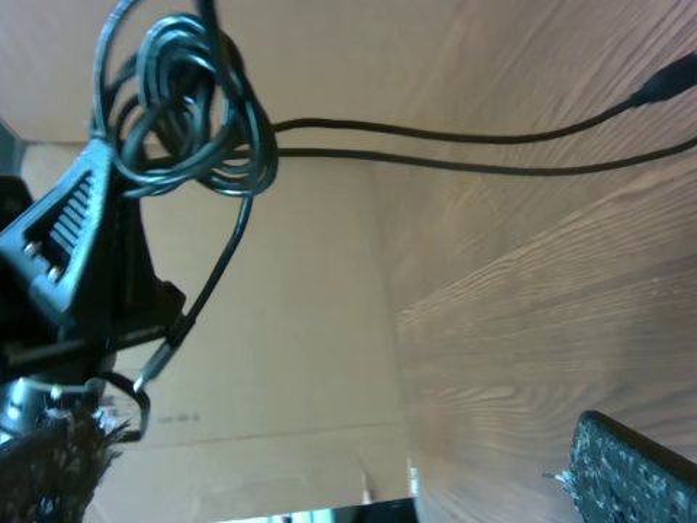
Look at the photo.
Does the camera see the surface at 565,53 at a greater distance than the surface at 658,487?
yep

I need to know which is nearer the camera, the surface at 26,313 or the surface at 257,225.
Pretty sure it's the surface at 26,313.

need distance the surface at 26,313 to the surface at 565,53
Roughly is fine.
~499 millimeters

